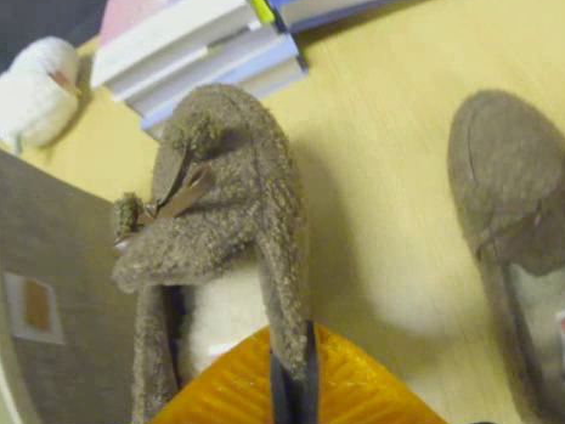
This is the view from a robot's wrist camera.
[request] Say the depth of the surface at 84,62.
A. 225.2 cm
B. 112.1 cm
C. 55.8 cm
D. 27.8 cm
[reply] C. 55.8 cm
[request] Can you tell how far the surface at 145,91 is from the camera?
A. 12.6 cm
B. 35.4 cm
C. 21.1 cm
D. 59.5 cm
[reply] B. 35.4 cm
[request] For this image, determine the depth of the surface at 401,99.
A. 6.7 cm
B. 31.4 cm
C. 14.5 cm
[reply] B. 31.4 cm
